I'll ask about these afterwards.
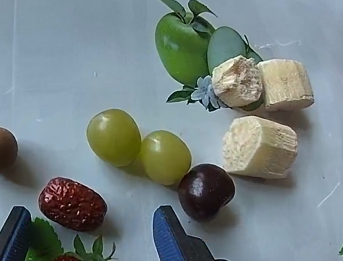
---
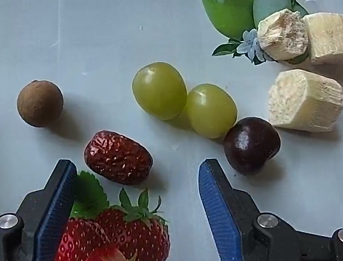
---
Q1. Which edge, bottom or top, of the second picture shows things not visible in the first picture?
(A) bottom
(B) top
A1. A

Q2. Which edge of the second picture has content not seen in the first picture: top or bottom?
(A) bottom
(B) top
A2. A

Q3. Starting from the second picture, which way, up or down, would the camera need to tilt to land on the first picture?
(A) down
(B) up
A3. B

